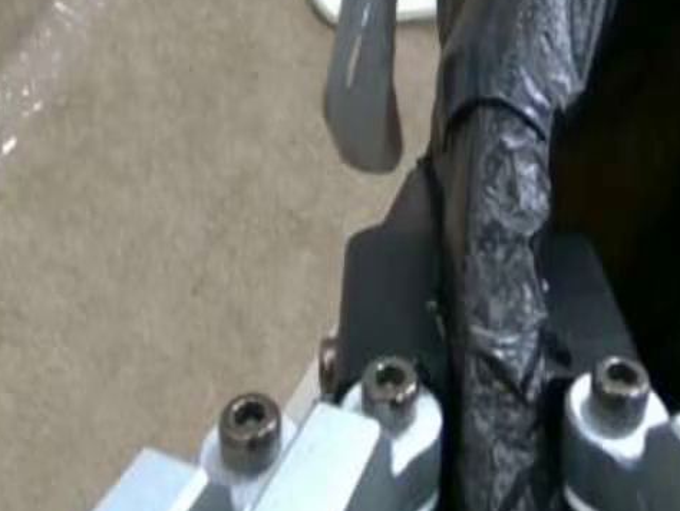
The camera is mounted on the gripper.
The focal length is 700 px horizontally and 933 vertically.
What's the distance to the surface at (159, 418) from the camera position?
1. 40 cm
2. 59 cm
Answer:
2
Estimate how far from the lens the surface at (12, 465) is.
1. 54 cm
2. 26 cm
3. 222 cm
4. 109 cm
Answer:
1
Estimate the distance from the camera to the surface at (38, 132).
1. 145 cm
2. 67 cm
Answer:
2
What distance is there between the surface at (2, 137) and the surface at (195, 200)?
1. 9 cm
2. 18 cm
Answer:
2
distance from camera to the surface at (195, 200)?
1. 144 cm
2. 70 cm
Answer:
2
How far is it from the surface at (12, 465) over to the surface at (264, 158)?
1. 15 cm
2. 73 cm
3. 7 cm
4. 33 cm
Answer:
4
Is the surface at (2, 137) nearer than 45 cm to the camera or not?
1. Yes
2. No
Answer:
2
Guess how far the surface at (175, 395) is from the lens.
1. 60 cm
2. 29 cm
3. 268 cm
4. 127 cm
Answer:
1
